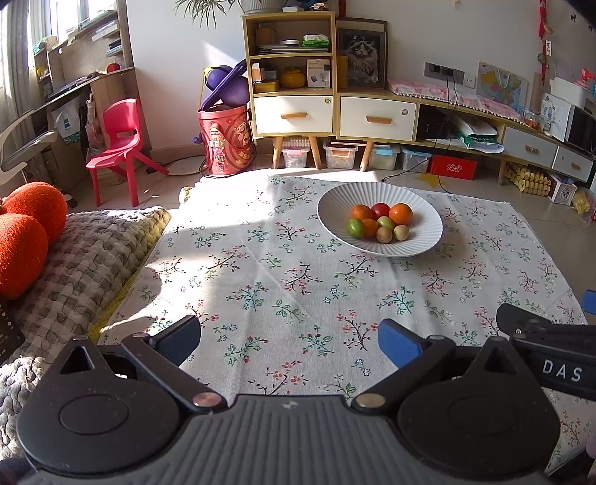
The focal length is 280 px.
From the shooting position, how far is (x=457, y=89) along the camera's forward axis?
1.076 metres

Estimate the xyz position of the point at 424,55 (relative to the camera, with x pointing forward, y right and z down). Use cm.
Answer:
(107.5, 72.8, -107.8)

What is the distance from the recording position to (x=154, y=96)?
136.7 centimetres

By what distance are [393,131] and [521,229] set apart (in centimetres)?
88.1

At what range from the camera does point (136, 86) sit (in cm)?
131.3

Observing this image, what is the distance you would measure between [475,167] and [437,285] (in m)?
1.327

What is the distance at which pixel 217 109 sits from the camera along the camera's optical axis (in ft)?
4.165

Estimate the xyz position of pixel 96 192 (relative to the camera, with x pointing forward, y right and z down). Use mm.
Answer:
(1251, -1083, -352)

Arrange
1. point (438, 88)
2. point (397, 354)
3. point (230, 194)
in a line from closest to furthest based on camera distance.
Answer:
point (397, 354) → point (230, 194) → point (438, 88)

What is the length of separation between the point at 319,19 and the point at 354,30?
184 mm

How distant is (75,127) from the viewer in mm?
1257

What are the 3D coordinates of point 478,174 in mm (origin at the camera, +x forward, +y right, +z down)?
(1335, 1139, -488)

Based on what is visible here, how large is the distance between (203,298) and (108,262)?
0.180 m

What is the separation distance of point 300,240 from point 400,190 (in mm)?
221

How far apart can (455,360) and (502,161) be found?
1.698 metres

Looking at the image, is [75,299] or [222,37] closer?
[75,299]

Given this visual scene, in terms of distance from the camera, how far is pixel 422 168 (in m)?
1.328

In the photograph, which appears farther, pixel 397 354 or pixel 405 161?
pixel 405 161

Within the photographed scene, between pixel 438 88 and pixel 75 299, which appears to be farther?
pixel 438 88

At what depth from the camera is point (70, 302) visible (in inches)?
11.66

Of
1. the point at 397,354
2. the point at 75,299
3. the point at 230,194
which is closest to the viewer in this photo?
the point at 397,354

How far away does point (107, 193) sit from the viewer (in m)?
1.380

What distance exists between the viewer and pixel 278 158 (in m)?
1.368
